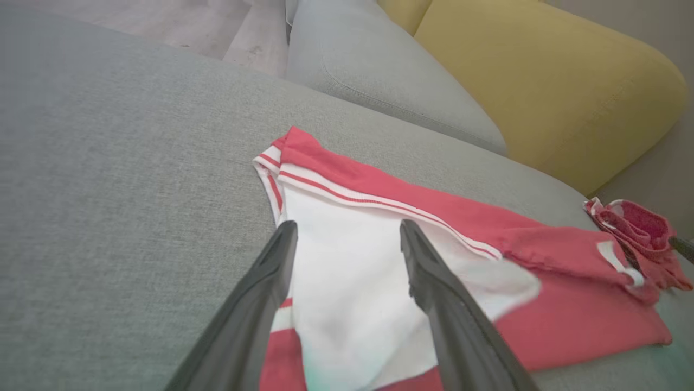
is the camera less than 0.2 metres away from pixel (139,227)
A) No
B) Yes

B

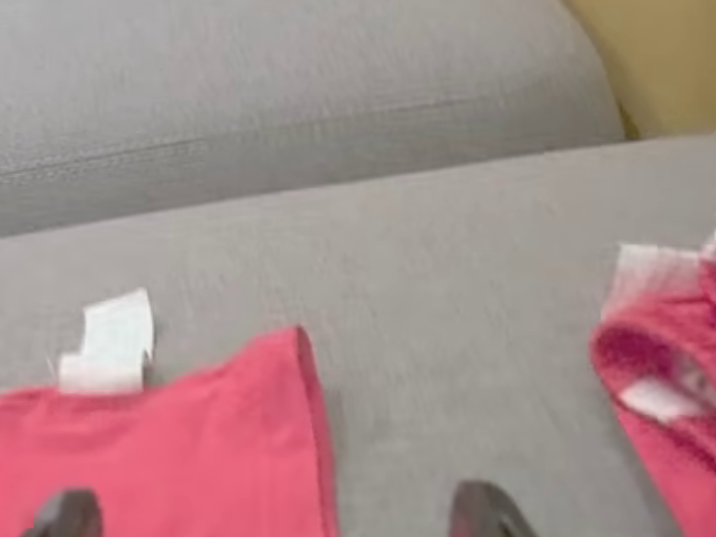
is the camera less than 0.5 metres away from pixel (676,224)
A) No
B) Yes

B

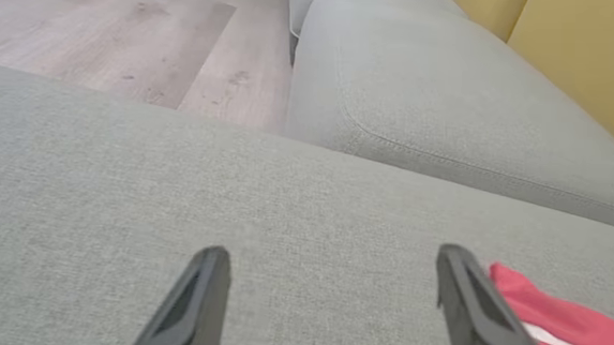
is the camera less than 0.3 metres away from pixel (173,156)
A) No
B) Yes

A

